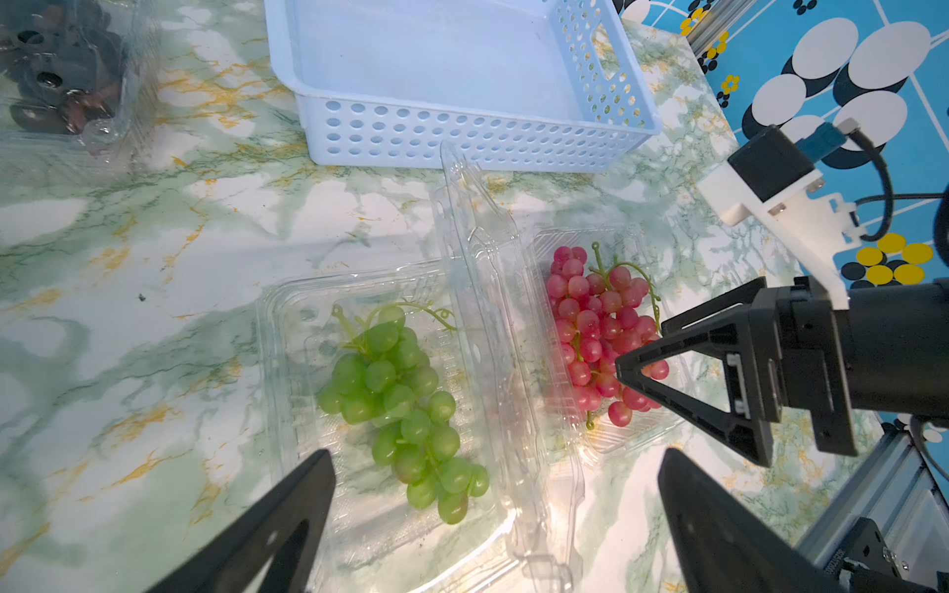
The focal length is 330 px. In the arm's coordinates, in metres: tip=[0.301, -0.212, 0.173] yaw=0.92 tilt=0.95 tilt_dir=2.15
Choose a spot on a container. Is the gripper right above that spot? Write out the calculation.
Container: pixel (515, 79)
Going straight down, the gripper lands at: (400, 448)
Offset right in the picture: about 0.099 m
Offset up in the picture: about 0.369 m
Picture right, in the arm's axes = (cos(yaw), sin(yaw)) = (cos(0.92), sin(0.92)) = (0.606, 0.796)
Picture up, in the arm's axes = (-sin(yaw), cos(yaw)) = (-0.796, 0.606)
Move = offset right * picture right + offset up * picture up = 0.099 * (0.606, 0.796) + 0.369 * (-0.796, 0.606) = (-0.234, 0.302) m
Target = tip + move = (0.301, -0.212) + (-0.234, 0.302) = (0.067, 0.090) m
Distance to move = sqrt((-0.234)^2 + 0.302^2) = 0.382 m
Lined up (within 0.02 m)? 0.382 >= 0.02, so no
